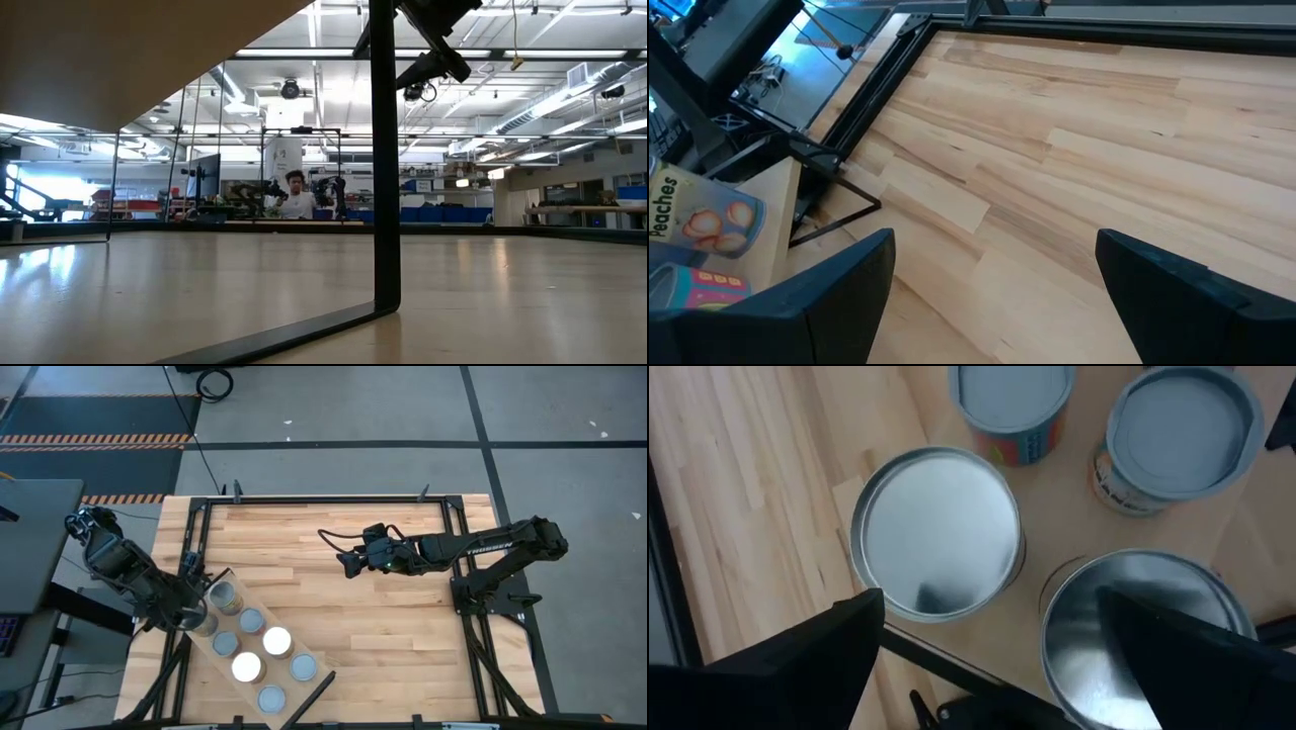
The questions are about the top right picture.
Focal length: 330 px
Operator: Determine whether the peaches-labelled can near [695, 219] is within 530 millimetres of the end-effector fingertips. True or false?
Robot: true
